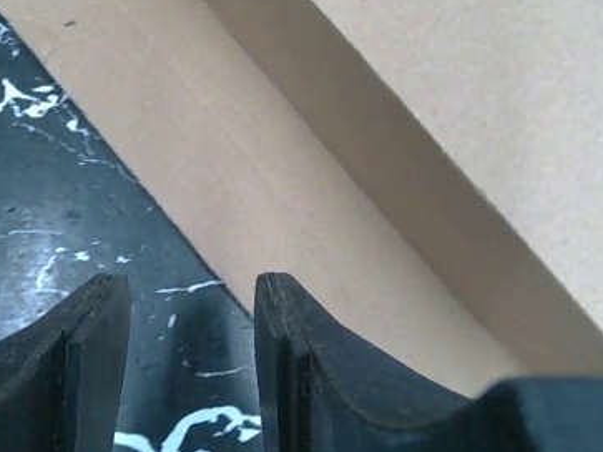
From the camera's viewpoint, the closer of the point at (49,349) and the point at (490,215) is the point at (49,349).
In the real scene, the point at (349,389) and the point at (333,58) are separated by twelve centimetres, point to point.
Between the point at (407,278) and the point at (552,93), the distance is eight centimetres.
